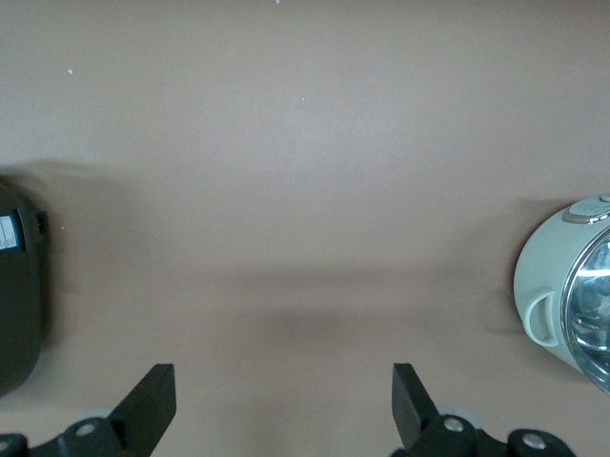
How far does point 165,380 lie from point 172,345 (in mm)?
512

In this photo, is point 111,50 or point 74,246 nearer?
point 111,50

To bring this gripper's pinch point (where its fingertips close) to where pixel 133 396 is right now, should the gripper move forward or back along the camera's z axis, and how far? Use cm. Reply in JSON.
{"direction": "back", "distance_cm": 3.9}

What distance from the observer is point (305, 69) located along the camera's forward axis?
1.770ft

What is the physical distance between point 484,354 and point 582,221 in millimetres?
250

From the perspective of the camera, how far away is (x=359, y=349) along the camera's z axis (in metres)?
0.593

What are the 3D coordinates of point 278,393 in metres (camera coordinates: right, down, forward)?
(-0.049, 0.268, 0.611)

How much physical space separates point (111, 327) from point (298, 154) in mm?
420

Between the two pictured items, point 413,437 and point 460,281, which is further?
point 460,281

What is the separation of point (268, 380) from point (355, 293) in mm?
206

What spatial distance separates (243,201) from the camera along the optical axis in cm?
57.1

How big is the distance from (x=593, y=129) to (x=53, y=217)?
835 mm

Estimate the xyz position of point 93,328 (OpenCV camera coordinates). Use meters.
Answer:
(-0.359, 0.162, 0.614)

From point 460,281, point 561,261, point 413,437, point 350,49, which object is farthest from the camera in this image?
point 460,281

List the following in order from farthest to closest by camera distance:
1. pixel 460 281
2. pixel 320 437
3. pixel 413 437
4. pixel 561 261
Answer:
pixel 320 437
pixel 460 281
pixel 561 261
pixel 413 437

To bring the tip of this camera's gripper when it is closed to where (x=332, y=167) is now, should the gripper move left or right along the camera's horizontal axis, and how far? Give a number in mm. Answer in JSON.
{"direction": "right", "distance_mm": 47}

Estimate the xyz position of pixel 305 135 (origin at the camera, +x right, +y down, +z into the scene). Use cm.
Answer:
(-0.4, -14.5, 55.3)

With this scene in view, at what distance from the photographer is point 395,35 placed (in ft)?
1.728

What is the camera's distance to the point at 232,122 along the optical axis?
1.823 ft

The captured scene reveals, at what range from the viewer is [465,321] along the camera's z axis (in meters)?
0.578

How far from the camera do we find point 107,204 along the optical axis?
0.584 metres

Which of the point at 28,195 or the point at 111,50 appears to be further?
the point at 28,195

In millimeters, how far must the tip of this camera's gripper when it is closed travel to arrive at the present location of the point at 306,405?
501

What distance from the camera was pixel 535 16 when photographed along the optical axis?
1.684 ft

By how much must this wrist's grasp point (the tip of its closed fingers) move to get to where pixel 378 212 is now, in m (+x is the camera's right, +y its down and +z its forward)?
(0.118, -0.092, 0.398)

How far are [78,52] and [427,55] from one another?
20.47 inches

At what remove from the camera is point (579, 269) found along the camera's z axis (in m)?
0.430
